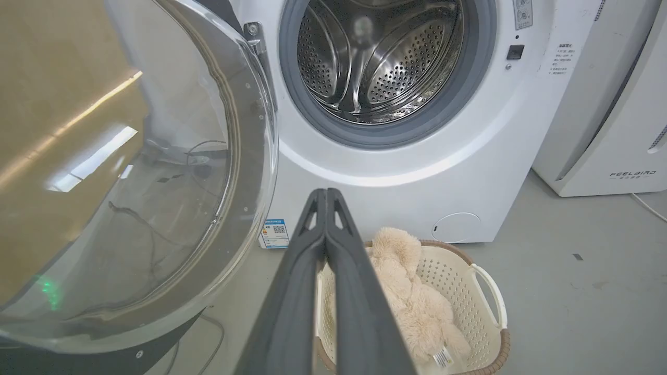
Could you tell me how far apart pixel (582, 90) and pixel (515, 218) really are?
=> 39.5cm
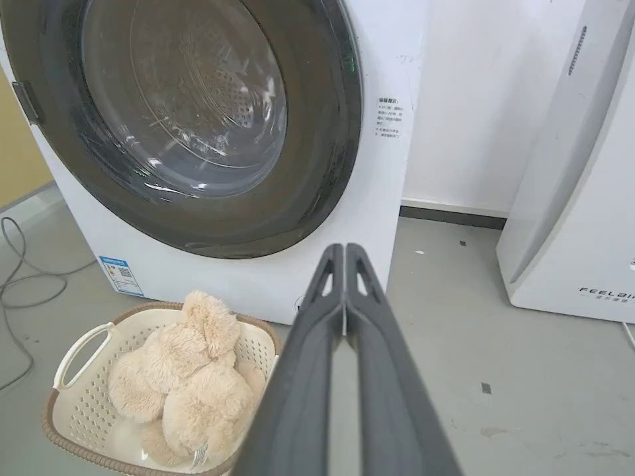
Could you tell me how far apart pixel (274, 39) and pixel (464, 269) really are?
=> 73.3cm
